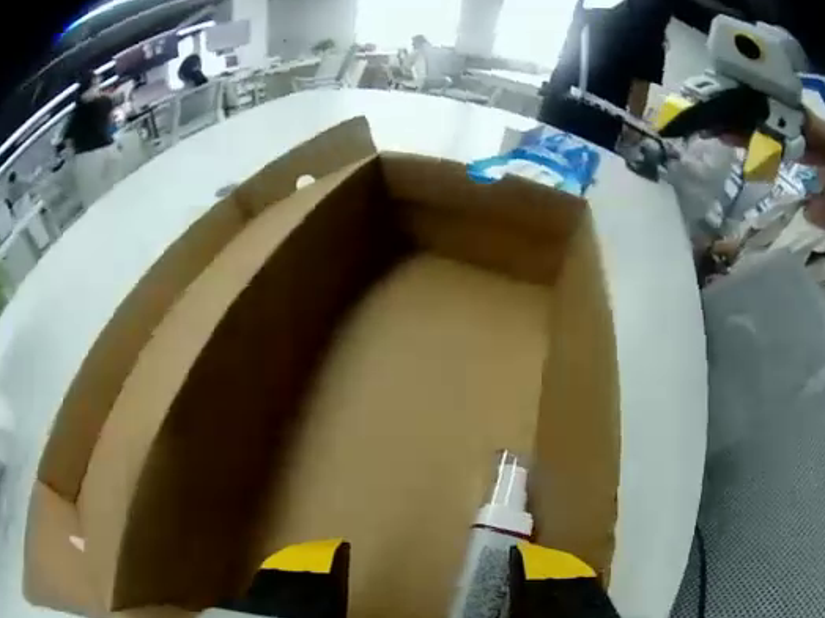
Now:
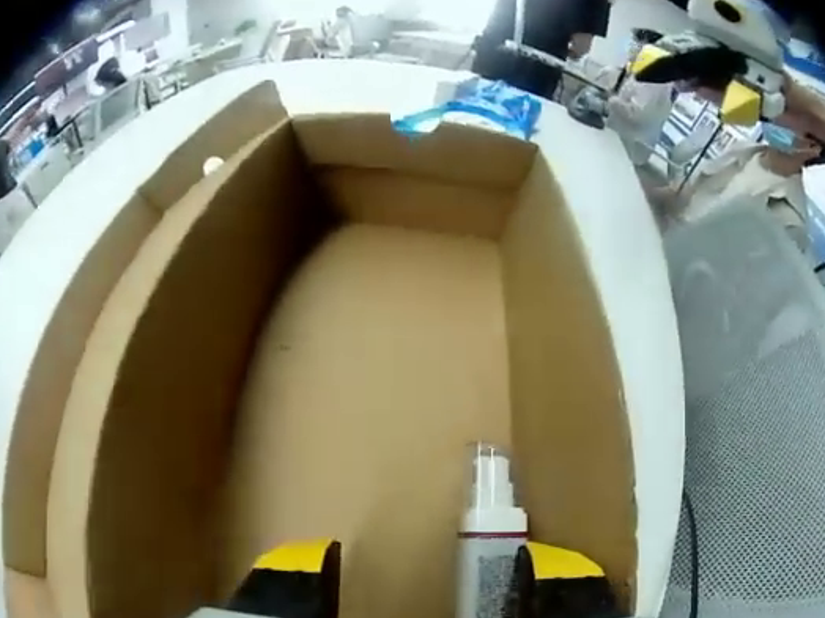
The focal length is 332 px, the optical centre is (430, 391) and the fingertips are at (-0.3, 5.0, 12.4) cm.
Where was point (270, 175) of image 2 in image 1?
[356, 201]
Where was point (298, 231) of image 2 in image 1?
[373, 254]
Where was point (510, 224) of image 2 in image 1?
[558, 270]
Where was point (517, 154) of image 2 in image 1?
[568, 207]
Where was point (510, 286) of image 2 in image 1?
[554, 326]
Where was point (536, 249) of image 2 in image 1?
[574, 296]
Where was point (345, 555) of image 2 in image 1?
[369, 548]
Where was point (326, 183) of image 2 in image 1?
[402, 213]
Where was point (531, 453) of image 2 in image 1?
[544, 470]
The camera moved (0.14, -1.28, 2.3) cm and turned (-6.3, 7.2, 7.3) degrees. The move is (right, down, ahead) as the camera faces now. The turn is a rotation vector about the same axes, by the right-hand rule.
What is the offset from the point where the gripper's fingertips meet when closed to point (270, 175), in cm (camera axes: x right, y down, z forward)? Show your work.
Same point in image 1: (356, 201)
Lens distortion: too large to triangulate
Estimated depth ≈ 13.9 cm
Right of the camera ≈ -8.9 cm
Down from the camera ≈ -12.0 cm
From the fingertips = (right, down, depth) - fingertips = (-8.9, -12.0, 13.9) - (-0.3, 5.0, 12.4) = (-8.6, -17.0, 1.5) cm
Between the fingers? no
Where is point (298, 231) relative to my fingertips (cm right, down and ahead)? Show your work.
Same point in image 1: (373, 254)
Lens distortion: too large to triangulate
Estimated depth ≈ 19.2 cm
Right of the camera ≈ -8.9 cm
Down from the camera ≈ -10.8 cm
From the fingertips = (right, down, depth) - fingertips = (-8.9, -10.8, 19.2) - (-0.3, 5.0, 12.4) = (-8.6, -15.8, 6.8) cm
Between the fingers? no
